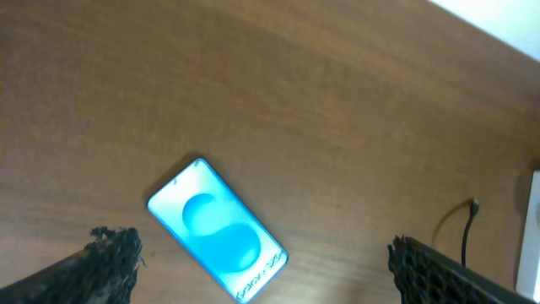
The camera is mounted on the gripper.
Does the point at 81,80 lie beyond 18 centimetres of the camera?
Yes.
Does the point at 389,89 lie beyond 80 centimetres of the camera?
No.
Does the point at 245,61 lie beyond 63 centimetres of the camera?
No.
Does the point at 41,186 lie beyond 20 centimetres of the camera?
Yes.
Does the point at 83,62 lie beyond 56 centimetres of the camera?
No.
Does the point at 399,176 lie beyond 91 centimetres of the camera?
No.
